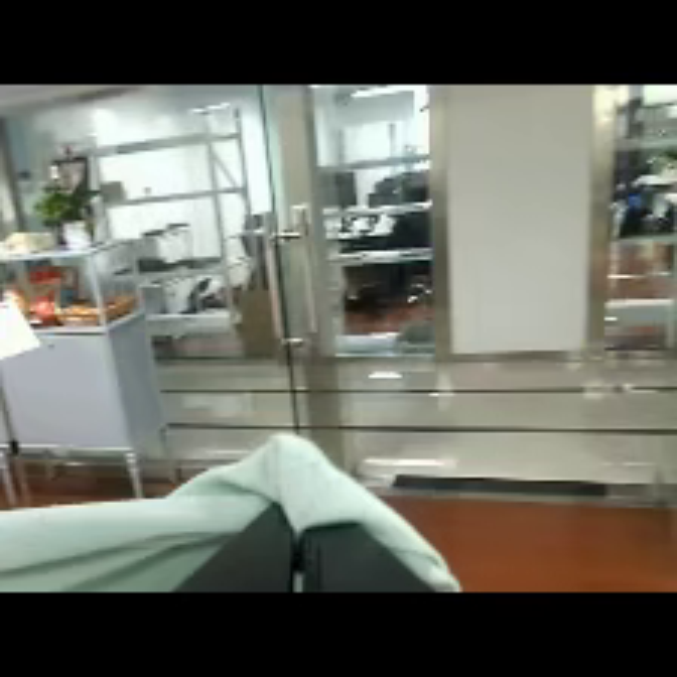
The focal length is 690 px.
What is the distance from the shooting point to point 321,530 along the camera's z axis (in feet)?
0.533

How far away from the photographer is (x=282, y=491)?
0.165 meters

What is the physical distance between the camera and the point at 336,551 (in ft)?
0.496

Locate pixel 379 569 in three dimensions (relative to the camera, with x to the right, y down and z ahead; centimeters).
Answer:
(1.7, 3.9, 14.1)

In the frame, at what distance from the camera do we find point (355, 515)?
0.516ft

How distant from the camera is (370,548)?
0.152 metres

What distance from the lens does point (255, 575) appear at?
13.7 centimetres

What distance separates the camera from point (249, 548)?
15.1 centimetres

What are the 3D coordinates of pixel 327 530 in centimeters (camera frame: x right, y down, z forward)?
(0.8, 3.6, 16.2)

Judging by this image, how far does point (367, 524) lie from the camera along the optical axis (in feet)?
0.512

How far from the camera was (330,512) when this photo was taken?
15.9 cm
